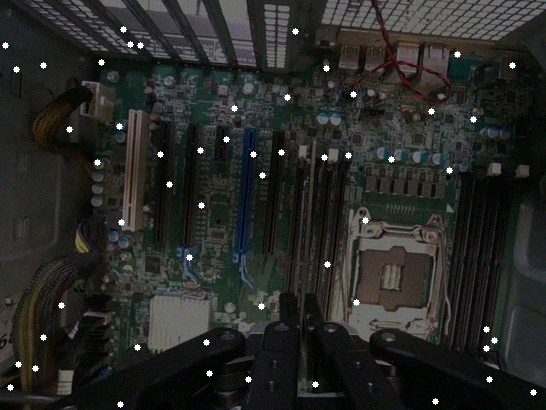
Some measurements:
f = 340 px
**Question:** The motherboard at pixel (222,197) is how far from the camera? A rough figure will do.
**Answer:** 0.25 meters

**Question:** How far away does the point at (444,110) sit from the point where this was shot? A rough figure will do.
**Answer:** 0.25 meters

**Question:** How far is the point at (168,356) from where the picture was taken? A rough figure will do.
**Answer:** 0.09 meters

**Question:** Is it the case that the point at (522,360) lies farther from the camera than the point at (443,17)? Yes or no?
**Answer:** Yes

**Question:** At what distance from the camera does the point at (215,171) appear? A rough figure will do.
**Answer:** 0.25 meters

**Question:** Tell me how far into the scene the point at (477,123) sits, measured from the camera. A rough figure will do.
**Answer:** 0.25 meters

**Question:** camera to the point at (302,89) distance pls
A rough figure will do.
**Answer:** 0.25 meters

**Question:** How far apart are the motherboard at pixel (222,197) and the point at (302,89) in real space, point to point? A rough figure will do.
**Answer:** 0.10 meters

